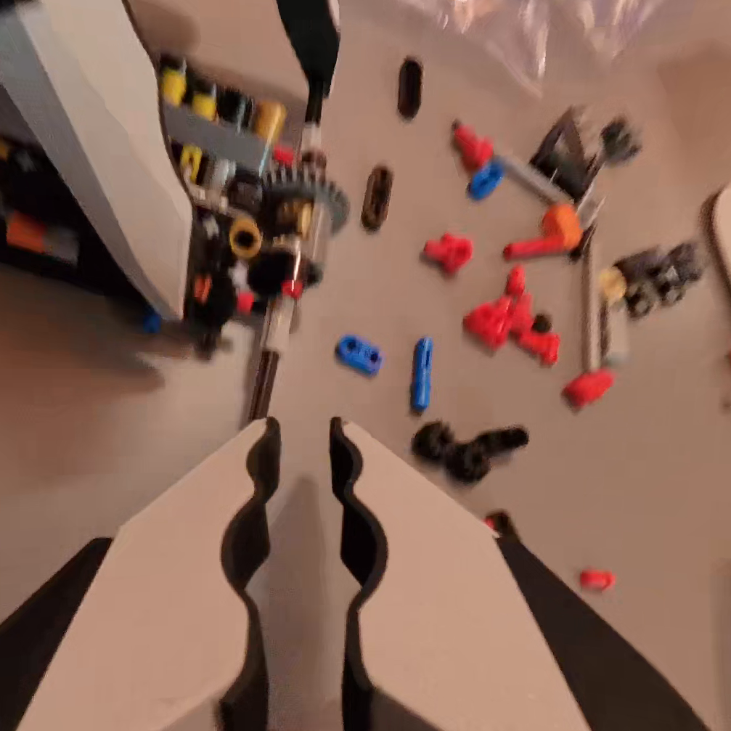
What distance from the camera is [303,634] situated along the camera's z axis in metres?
0.14

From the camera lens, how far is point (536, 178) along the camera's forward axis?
0.800 feet

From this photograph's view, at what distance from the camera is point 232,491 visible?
0.328ft

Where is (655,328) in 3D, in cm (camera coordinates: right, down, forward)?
(11.2, -1.0, 25.1)

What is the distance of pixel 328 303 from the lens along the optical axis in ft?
0.62

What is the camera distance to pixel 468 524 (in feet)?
0.32

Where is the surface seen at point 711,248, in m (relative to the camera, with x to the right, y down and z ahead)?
(0.147, -0.045, 0.285)

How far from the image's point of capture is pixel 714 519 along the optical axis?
0.23m

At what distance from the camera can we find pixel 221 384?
162mm

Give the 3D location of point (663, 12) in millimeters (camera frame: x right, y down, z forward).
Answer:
(137, -159, 333)

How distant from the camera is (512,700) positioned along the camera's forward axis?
2.55 inches

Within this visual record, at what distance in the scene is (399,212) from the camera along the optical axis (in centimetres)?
21.5
